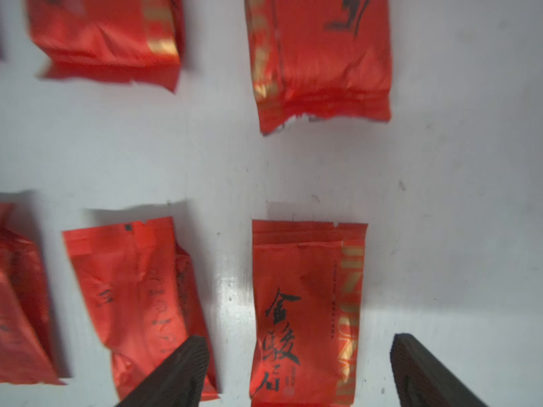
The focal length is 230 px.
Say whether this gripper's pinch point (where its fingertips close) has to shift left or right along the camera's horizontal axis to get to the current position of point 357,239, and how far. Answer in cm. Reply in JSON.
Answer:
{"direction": "right", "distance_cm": 3.5}

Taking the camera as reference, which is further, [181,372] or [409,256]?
[409,256]

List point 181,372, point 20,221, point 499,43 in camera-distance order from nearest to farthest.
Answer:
point 181,372, point 499,43, point 20,221

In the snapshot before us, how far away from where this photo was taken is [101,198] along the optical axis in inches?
4.53

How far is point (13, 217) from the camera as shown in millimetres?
119

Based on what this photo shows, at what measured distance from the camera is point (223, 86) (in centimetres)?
10.4

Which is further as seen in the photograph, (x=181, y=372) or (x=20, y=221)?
(x=20, y=221)

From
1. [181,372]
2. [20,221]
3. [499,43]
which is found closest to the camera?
[181,372]

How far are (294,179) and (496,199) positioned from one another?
0.313 ft

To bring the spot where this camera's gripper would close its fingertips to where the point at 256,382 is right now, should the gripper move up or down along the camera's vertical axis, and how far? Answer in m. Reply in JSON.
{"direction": "down", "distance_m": 0.028}

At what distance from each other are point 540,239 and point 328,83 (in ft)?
0.41

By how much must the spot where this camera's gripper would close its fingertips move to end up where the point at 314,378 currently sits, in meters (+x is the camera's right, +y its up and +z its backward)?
(0.014, -0.026, -0.015)

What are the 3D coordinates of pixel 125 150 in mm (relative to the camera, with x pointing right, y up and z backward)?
(-69, 24, -111)

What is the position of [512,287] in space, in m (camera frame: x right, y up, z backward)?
(0.121, -0.039, -0.111)

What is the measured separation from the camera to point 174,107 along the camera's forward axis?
0.11 m

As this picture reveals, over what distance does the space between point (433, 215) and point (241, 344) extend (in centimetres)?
11.7

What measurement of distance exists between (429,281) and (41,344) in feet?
0.67

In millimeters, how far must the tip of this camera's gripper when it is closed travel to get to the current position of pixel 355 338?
39

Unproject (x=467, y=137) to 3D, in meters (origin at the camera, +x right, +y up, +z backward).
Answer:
(0.088, 0.028, -0.102)

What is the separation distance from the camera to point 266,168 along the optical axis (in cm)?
10.9

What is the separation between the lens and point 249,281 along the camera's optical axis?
11.8cm

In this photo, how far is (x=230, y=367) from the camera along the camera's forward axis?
0.418ft

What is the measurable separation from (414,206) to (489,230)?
3.8 centimetres

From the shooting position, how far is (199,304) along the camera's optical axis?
11.9cm

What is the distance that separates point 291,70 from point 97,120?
3.66 inches

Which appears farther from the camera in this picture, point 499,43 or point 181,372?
point 499,43

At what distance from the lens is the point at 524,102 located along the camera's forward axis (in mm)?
98
